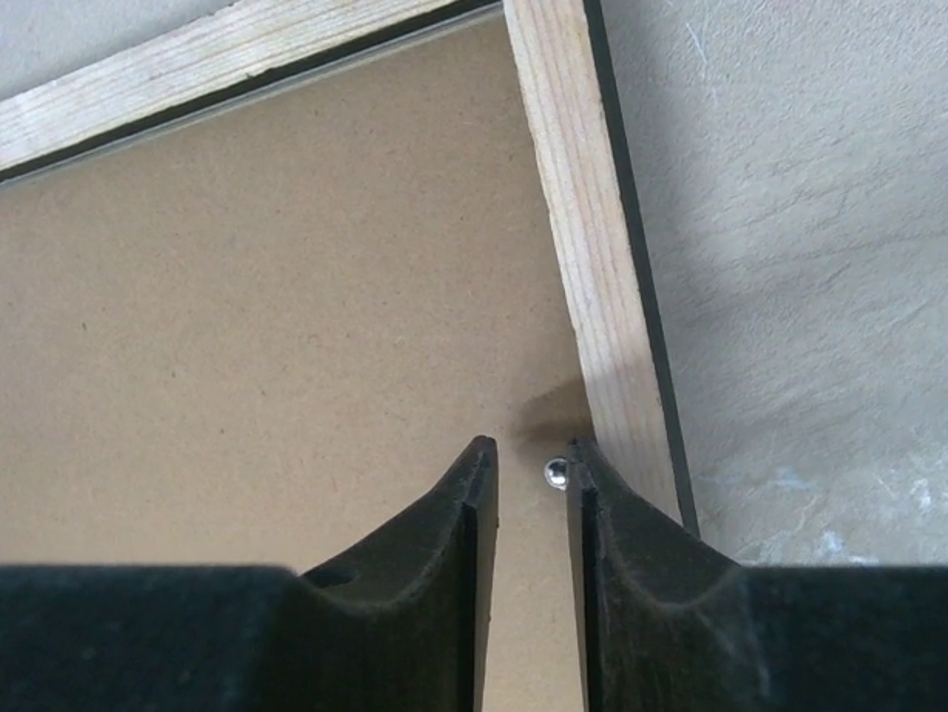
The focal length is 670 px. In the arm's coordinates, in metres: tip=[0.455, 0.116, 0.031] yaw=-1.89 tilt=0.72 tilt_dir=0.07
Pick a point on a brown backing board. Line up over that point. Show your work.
Brown backing board: at (250, 312)
Going straight down, the gripper lands at: (548, 434)
Gap right in the image ≈ -0.080 m
Gap up in the image ≈ 0.026 m
Image right, in the arm's axes = (cos(yaw), sin(yaw)) = (cos(-1.89), sin(-1.89)) = (-0.314, -0.949)
Image up, in the arm's axes = (-sin(yaw), cos(yaw)) = (0.949, -0.314)
Move = gap right × image right + gap up × image up = -0.080 × (-0.314, -0.949) + 0.026 × (0.949, -0.314) = (0.050, 0.068) m
Target = tip + move = (0.455, 0.116) + (0.050, 0.068) = (0.505, 0.184) m
Distance to move = √(0.050² + 0.068²) = 0.084 m
Lined up already (within 0.02 m)? 0.084 ≥ 0.02, so no
